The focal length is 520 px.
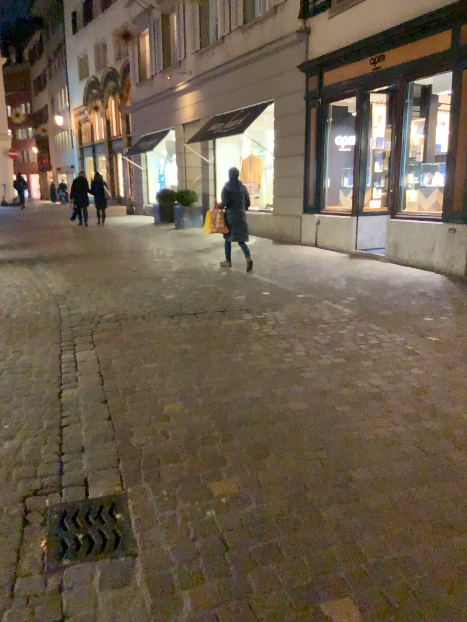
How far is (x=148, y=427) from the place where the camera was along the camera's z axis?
2793 mm

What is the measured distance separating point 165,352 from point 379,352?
5.32 ft

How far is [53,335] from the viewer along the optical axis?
438 cm

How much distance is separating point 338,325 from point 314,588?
3.05 m

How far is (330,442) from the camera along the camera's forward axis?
8.58ft

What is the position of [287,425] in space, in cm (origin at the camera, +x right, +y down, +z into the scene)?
(29, 65, 280)

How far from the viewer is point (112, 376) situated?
11.4ft

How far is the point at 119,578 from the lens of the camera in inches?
69.8

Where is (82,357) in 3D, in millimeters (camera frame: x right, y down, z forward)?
(-1111, 394, 3852)

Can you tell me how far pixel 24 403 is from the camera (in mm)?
3098

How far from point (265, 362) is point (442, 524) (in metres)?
1.86

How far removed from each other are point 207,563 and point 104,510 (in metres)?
0.58

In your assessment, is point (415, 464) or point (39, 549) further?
point (415, 464)

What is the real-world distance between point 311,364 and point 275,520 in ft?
5.75

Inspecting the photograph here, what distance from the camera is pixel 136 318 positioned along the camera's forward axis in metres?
4.82

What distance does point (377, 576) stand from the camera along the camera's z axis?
5.67 feet

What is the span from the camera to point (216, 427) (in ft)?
9.10

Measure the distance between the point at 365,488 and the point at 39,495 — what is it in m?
1.40

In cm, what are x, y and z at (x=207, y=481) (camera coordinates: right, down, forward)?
(-11, 78, 230)
